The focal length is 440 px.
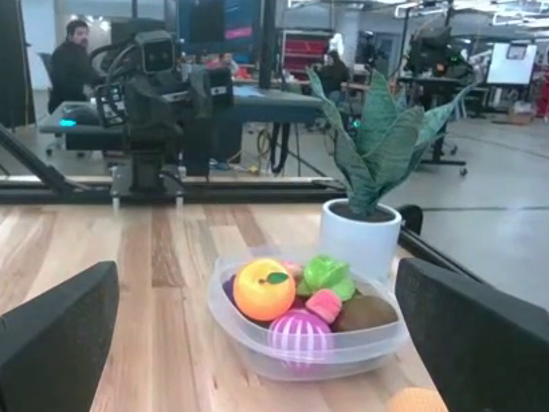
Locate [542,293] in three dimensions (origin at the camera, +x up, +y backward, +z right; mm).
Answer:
(-461, -2494, 1404)

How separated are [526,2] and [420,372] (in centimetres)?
603.5

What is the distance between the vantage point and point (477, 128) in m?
6.144

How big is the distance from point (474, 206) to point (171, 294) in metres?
3.801

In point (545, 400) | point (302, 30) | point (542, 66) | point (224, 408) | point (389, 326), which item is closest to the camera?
point (545, 400)

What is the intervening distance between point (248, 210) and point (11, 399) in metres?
0.689

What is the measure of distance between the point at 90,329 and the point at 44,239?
1.775 feet

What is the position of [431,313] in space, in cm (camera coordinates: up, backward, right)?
(-2.3, -9.7, 3.3)

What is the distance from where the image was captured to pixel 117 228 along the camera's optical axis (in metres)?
0.609

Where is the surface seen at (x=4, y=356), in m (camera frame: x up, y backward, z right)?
(-0.021, -0.057, -0.038)

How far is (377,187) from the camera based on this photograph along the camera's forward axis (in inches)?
20.69

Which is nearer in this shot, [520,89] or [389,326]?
[389,326]

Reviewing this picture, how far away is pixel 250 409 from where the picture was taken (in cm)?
32.2

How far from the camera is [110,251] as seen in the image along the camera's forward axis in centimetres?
54.3

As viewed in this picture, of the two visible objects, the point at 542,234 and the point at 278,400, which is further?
the point at 542,234

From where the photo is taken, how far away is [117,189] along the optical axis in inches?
27.64

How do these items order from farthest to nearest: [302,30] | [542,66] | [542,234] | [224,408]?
[542,66], [302,30], [542,234], [224,408]

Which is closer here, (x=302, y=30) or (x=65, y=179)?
(x=65, y=179)

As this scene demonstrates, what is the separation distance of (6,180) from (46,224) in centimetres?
20.8

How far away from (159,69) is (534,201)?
4.287 m

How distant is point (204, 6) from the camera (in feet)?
3.675

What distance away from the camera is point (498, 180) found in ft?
15.502

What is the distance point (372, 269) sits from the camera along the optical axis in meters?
0.537
